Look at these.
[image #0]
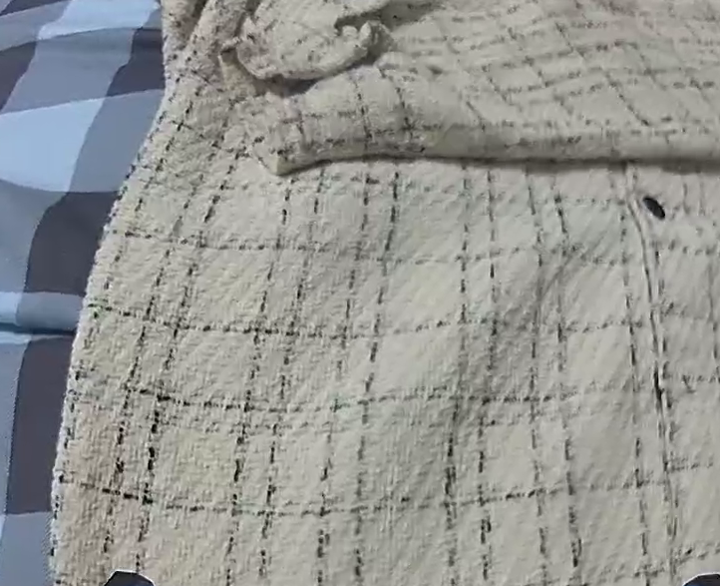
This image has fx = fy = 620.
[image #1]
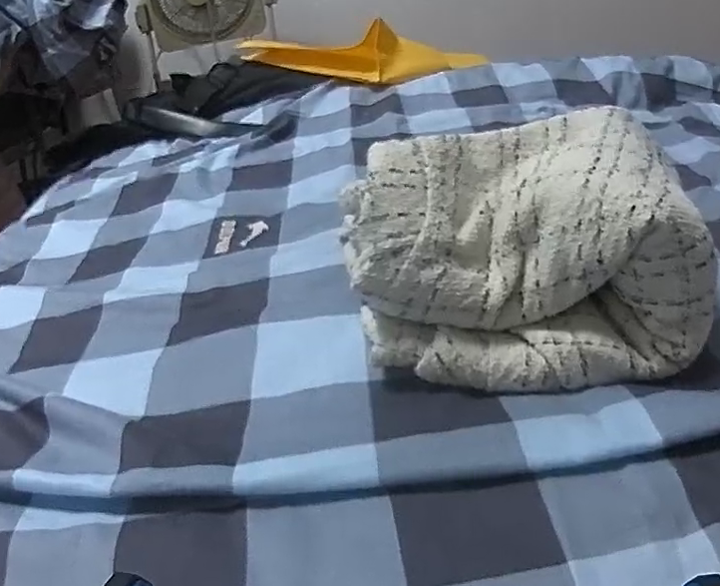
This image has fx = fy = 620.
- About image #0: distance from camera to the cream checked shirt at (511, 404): 214mm
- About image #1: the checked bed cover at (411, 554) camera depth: 260mm
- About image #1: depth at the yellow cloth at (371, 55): 904mm
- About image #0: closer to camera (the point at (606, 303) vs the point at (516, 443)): the point at (516, 443)
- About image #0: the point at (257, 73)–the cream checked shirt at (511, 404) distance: 193mm
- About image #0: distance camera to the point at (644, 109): 306mm
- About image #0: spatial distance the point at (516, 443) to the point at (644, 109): 213mm
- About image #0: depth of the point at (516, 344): 227mm
